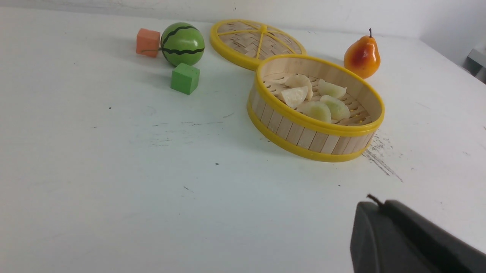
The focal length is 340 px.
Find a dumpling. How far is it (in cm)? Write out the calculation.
Pixel: (340, 111)
Edges: (327, 95), (343, 118)
Size in the image = √((343 − 327)² + (118 − 95)²) = 28 px
Real size ≈ 4.9 cm
Depth = focal length × real size / size in the image = 340 × 4.9 / 28 = 59.5 cm
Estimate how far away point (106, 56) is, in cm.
59.8
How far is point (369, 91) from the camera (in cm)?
61.1
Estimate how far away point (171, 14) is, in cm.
79.1
